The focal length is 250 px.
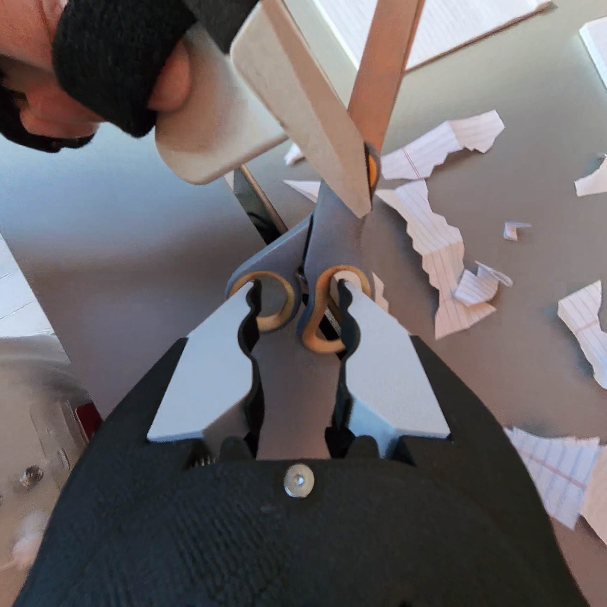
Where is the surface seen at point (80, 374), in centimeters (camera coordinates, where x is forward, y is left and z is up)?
(17.6, 15.4, -4.9)

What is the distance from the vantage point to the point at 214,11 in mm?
57

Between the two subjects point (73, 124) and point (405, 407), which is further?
point (73, 124)

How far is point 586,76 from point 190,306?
0.411 metres

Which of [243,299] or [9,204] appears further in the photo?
[9,204]

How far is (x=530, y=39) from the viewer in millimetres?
238

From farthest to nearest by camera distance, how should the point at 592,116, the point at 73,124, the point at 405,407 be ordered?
the point at 592,116
the point at 73,124
the point at 405,407

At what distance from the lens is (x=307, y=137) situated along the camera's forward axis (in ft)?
0.251

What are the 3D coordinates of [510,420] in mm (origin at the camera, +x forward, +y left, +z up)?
(191, -156, -88)

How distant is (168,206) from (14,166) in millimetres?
116

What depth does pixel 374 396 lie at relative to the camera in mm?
71

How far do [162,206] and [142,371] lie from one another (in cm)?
12.3

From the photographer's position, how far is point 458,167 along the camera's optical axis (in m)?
0.216

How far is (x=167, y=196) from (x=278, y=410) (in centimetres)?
18.2

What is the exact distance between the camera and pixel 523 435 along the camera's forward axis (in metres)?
0.183

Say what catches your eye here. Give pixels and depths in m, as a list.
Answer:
- scissors (331, 236): 0.116 m
- lined notepad (443, 26): 0.229 m

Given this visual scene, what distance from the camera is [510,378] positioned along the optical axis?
196 millimetres

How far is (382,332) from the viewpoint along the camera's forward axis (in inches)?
3.72
